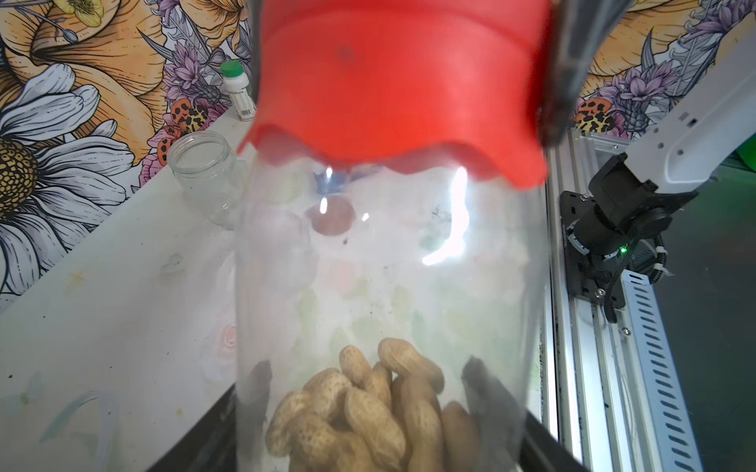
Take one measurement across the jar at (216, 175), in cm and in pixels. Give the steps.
Physical size ≈ 8.2 cm
Endpoints: (186, 196), (237, 162)
Apparent size = √((237 − 186)² + (196 − 162)²) = 61 px
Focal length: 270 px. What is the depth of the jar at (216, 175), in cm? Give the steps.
Distance = focal length × physical size / apparent size = 270 × 8.2 / 61 = 36.3 cm
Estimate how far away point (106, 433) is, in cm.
29.4
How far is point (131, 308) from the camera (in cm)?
37.3
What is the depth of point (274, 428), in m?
0.049
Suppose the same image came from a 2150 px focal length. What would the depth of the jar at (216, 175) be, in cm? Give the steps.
Distance = focal length × physical size / apparent size = 2150 × 8.2 / 61 = 289.0 cm
